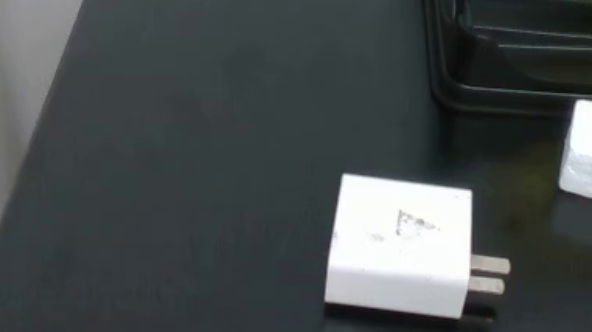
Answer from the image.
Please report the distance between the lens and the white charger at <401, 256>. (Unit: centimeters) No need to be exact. About 35 centimeters.
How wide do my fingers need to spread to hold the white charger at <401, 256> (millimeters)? Approximately 49 millimeters.
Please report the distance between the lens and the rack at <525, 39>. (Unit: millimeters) The depth is 488 millimeters.
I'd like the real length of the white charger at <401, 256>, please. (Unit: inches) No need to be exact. 3 inches end to end.
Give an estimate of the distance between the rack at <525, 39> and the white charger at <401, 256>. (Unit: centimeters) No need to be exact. Roughly 17 centimeters in a straight line.
